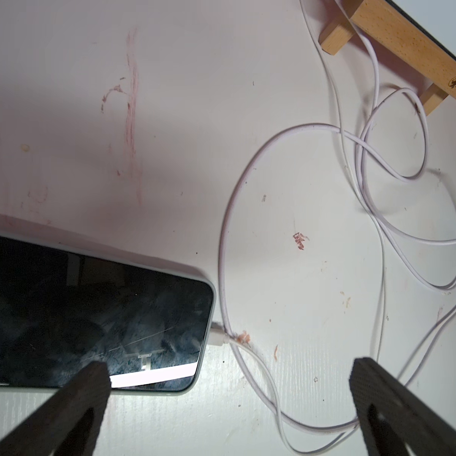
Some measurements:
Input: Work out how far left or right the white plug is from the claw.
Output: left by 0.3 inches
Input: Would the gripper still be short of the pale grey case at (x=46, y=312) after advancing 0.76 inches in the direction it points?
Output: yep
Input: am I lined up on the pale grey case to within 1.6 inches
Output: nope
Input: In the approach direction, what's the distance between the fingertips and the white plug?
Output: 2.7 inches
